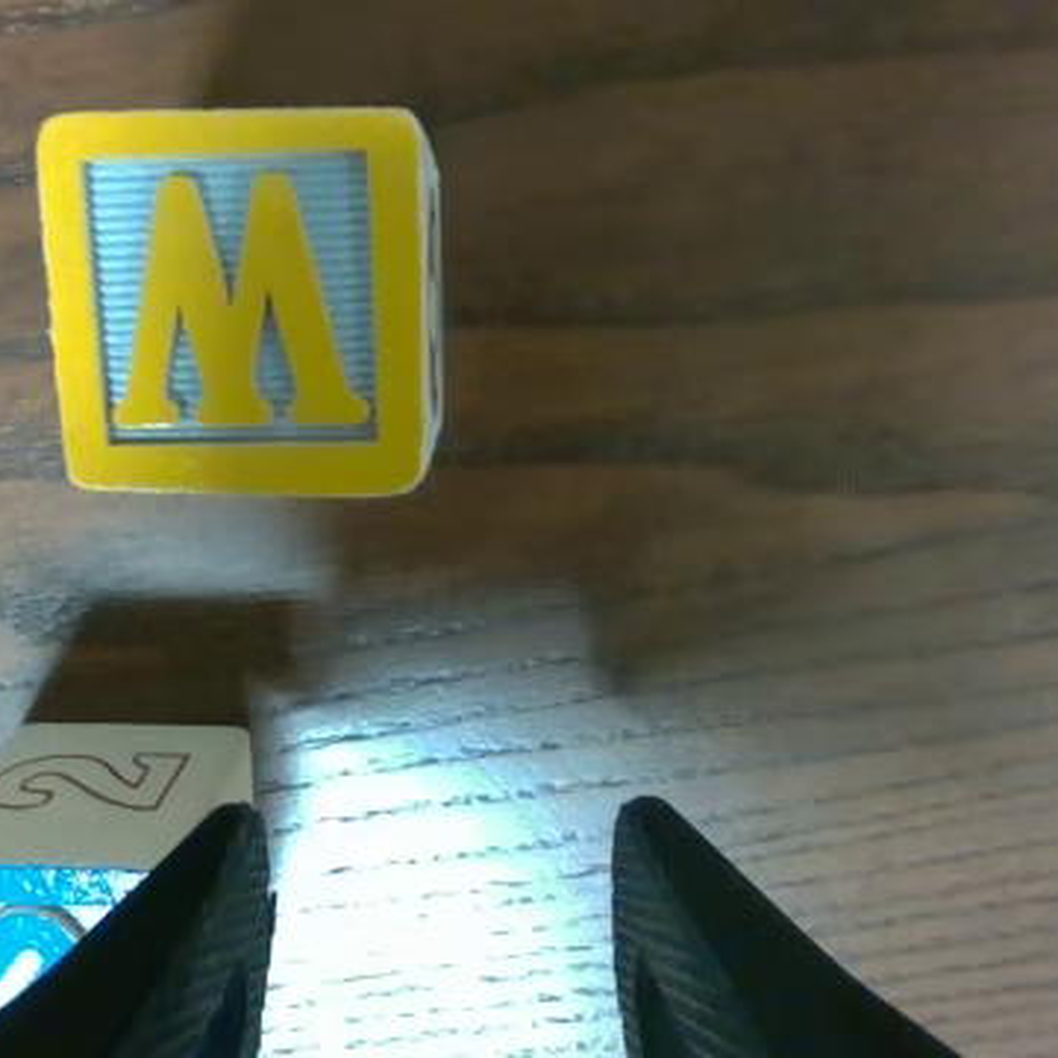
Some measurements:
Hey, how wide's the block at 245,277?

Approx. 31 mm

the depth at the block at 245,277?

Approx. 75 mm

